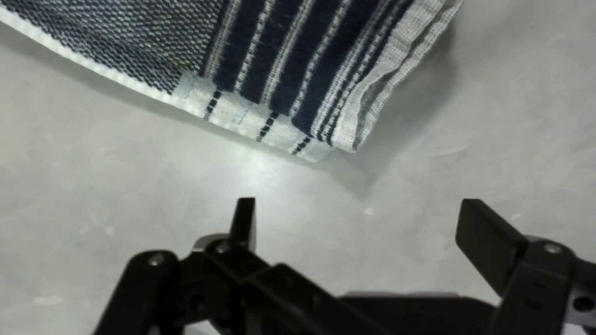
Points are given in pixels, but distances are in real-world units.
direct distance point 171,198–point 491,330: 9.8 inches.
more distant: point 466,204 or point 30,23: Point 30,23.
distance point 144,152 to point 477,220: 8.7 inches.
3D dist point 466,204 to point 272,137: 5.4 inches.
estimated depth of point 477,220: 5.7 inches.
range to point 171,198: 11.1 inches.
camera range to point 491,330: 2.9 inches.
